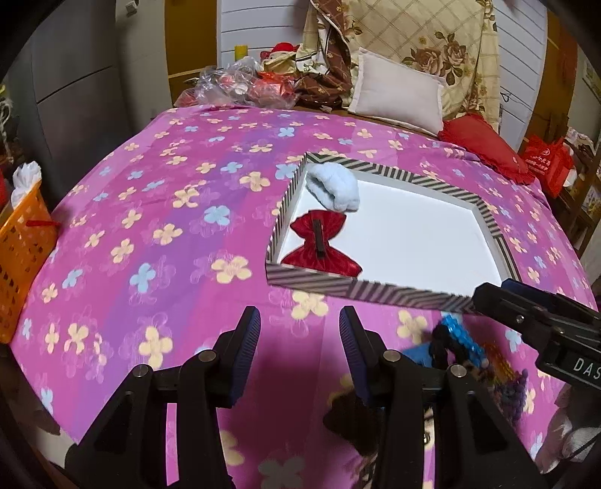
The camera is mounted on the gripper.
| depth separation the surface at x=216, y=361 to the surface at x=261, y=166 | 307mm |
| measured depth of the surface at x=403, y=344 | 193mm |
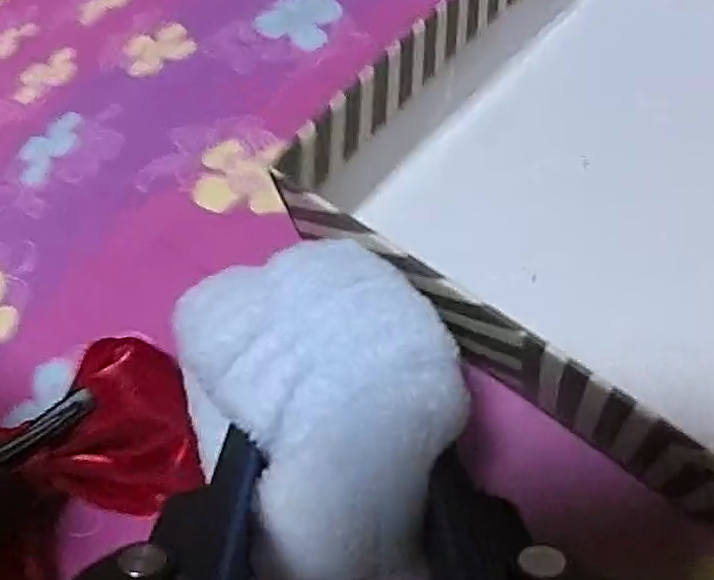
| depth separation the surface at x=222, y=537 to the surface at x=272, y=315 | 35mm |
| measured depth of the surface at x=430, y=306 | 125mm |
